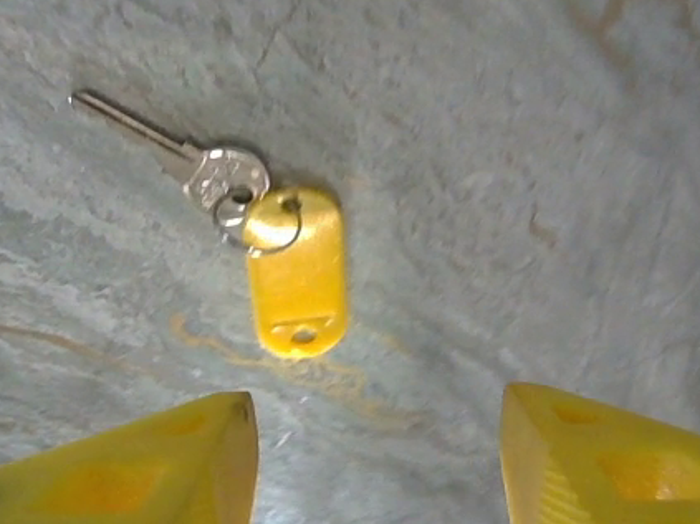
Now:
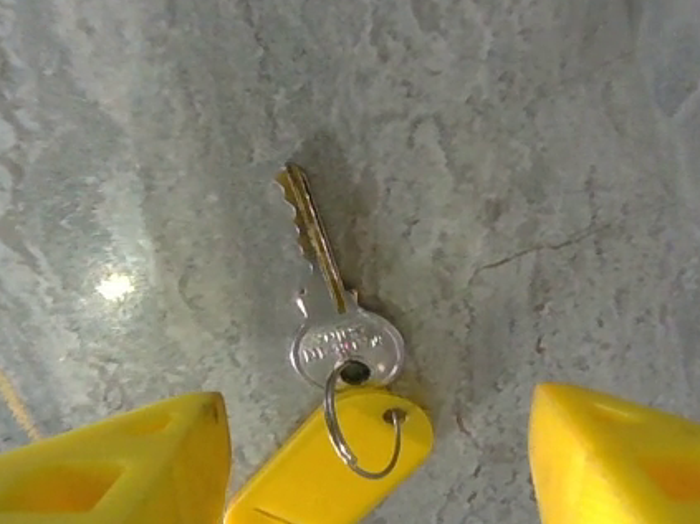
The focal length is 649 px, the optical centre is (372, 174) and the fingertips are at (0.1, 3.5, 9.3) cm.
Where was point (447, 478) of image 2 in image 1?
[383, 224]
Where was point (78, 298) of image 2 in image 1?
[49, 262]
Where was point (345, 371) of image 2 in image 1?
[235, 197]
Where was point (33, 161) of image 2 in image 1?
out of view
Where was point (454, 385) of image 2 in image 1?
[320, 159]
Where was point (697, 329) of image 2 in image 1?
out of view
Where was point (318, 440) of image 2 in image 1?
[262, 254]
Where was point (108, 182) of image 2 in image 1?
out of view
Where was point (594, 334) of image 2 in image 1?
[380, 56]
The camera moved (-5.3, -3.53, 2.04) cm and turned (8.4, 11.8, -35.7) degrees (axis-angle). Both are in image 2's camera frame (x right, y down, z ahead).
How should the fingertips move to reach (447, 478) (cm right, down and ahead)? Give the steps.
Same point in image 1: (383, 224)
Lens distortion: small
Without the rotation = (383, 224) rotated by (-8.4, -11.8, 35.7) degrees = (192, 273)
Parallax in x = 192 - 447 = -255 px
Pixels from centre = 192 - 372 = -180 px
Depth = (focal length * move right - pixels from centre * move ahead) / parallax = (649 * (-5.3) - (-180) * 2.04) / (-255) = (-3439.7 - (-367.2)) / (-255) = -3072.5 / (-255) = 12.0 cm
Right of the camera = (x - centre x) * depth / focal length = (447 - 372) * 12.0 / 649 = 1.4 cm
Down from the camera = (y - centre y) * depth / focal length = (478 - 174) * 12.0 / 649 = 5.6 cm
From the fingertips = (right, down, depth) - fingertips = (1.4, 5.6, 12.0) - (0.1, 3.5, 9.3) = (1.3, 2.1, 2.7) cm
Between the fingers? no
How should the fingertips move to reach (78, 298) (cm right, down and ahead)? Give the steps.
Same point in image 1: (49, 262)
Lens distortion: small
Without the rotation = (49, 262) rotated by (-8.4, -11.8, 35.7) degrees = (-155, 91)
Parallax in x = -155 - 78 = -233 px
Pixels from centre = -155 - 372 = -527 px
Depth = (focal length * move right - pixels from centre * move ahead) / parallax = (649 * (-5.3) - (-527) * 2.04) / (-233) = (-3439.7 - (-1075.08)) / (-233) = -2364.62 / (-233) = 10.1 cm
Right of the camera = (x - centre x) * depth / focal length = (78 - 372) * 10.1 / 649 = -4.6 cm
Down from the camera = (y - centre y) * depth / focal length = (298 - 174) * 10.1 / 649 = 1.9 cm
From the fingertips = (right, down, depth) - fingertips = (-4.6, 1.9, 10.1) - (0.1, 3.5, 9.3) = (-4.7, -1.6, 0.8) cm
Between the fingers? maybe
